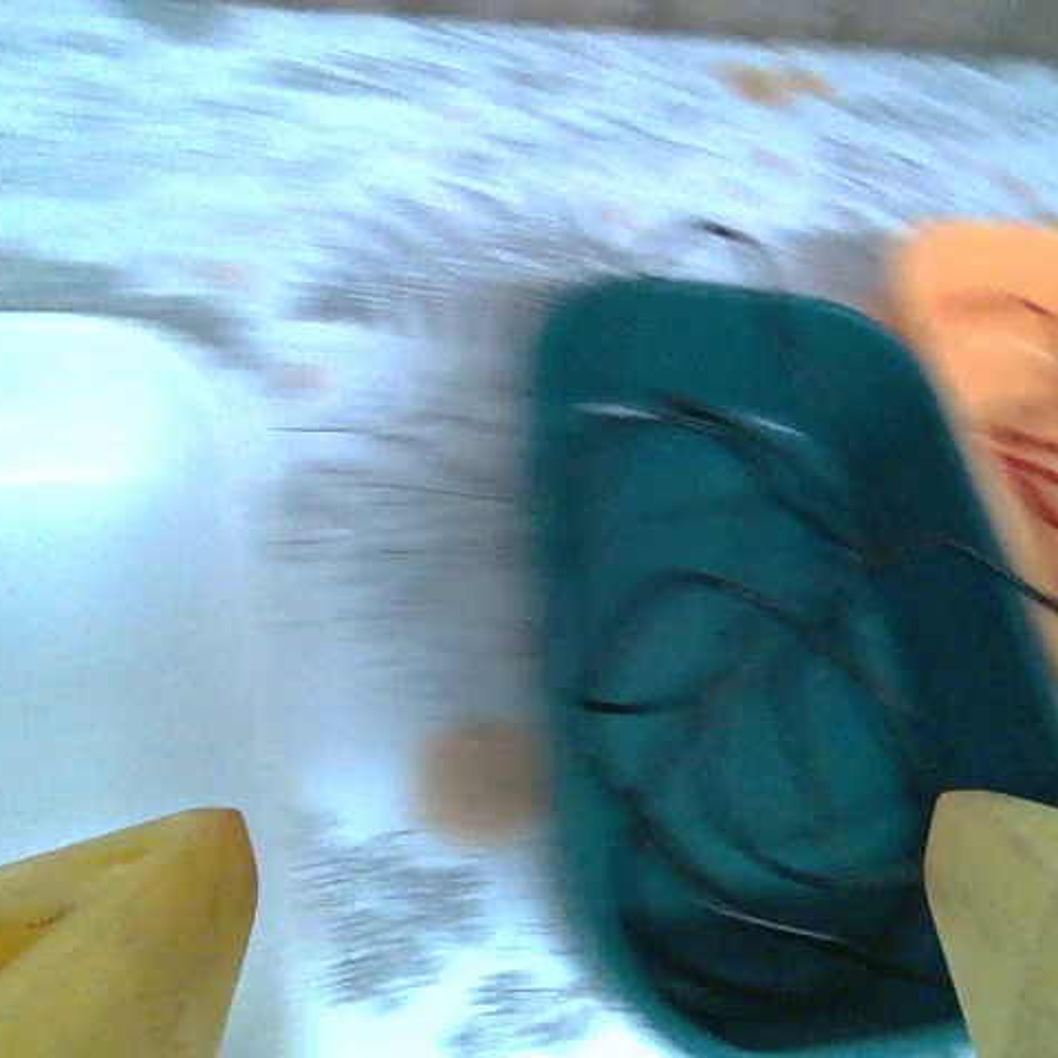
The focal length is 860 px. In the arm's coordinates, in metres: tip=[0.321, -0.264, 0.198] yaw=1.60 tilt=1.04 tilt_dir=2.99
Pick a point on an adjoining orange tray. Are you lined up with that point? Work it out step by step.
Adjoining orange tray: at (1023, 314)
Going straight down, the gripper lands at: (408, 977)
Gap right in the image ≈ 0.262 m
Gap up in the image ≈ 0.282 m
Image right, in the arm's axes = (cos(yaw), sin(yaw)) = (cos(1.60), sin(1.60)) = (-0.029, 1.000)
Image up, in the arm's axes = (-sin(yaw), cos(yaw)) = (-1.000, -0.029)
Move = gap right × image right + gap up × image up = 0.262 × (-0.029, 1.000) + 0.282 × (-1.000, -0.029) = (-0.290, 0.254) m
Goal = tip + move = (0.321, -0.264) + (-0.290, 0.254) = (0.031, -0.010) m
Distance to move = √((-0.290)² + 0.254²) = 0.386 m
Lined up (within 0.02 m)? 0.386 ≥ 0.02, so no
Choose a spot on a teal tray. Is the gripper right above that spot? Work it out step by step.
Teal tray: at (814, 765)
Going straight down, the gripper lands at: (408, 977)
Gap right in the image ≈ 0.133 m
Gap up in the image ≈ 0.067 m
Image right, in the arm's axes = (cos(yaw), sin(yaw)) = (cos(1.60), sin(1.60)) = (-0.029, 1.000)
Image up, in the arm's axes = (-sin(yaw), cos(yaw)) = (-1.000, -0.029)
Move = gap right × image right + gap up × image up = 0.133 × (-0.029, 1.000) + 0.067 × (-1.000, -0.029) = (-0.071, 0.131) m
Goal = tip + move = (0.321, -0.264) + (-0.071, 0.131) = (0.250, -0.133) m
Distance to move = √((-0.071)² + 0.131²) = 0.149 m
Lined up (within 0.02 m)? 0.149 ≥ 0.02, so no
